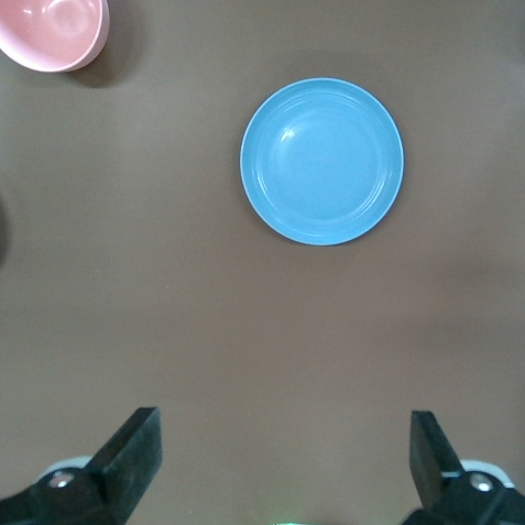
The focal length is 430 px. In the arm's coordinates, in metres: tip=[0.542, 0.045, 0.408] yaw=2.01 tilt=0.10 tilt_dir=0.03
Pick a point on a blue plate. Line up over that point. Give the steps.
Blue plate: pixel (323, 145)
Spot straight below the gripper: (318, 247)
Gap right in the image ≈ 0.007 m
Gap up in the image ≈ 0.129 m
Image right, in the arm's axes = (cos(yaw), sin(yaw)) = (cos(2.01), sin(2.01)) = (-0.425, 0.905)
Image up, in the arm's axes = (-sin(yaw), cos(yaw)) = (-0.905, -0.425)
Move = gap right × image right + gap up × image up = 0.007 × (-0.425, 0.905) + 0.129 × (-0.905, -0.425) = (-0.120, -0.048) m
New position = tip + move = (0.542, 0.045) + (-0.120, -0.048) = (0.422, -0.003) m
Length of the move = √((-0.120)² + (-0.048)²) = 0.129 m
Lined up to begin with (within 0.02 m)? 0.129 ≥ 0.02, so no
